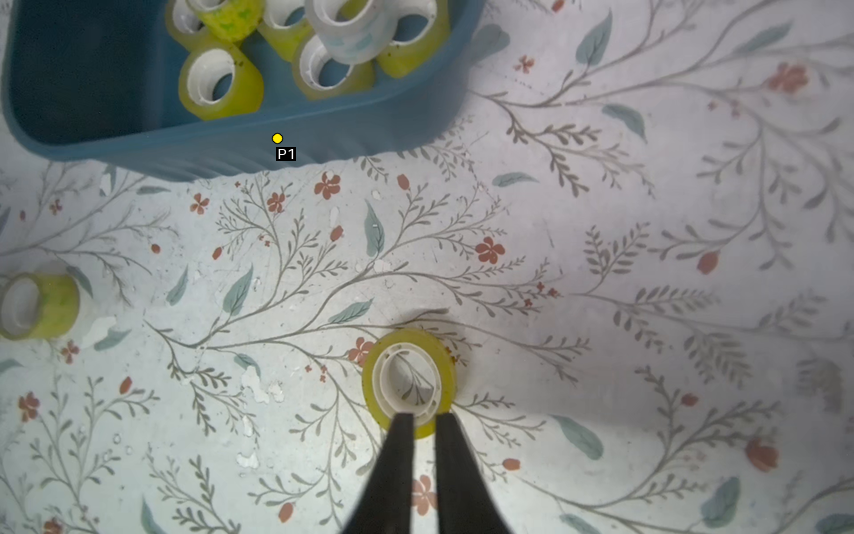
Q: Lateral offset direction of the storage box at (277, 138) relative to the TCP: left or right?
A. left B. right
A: A.
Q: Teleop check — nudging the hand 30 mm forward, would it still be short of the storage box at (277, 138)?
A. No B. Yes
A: B.
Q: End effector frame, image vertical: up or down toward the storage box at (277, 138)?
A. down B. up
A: B.
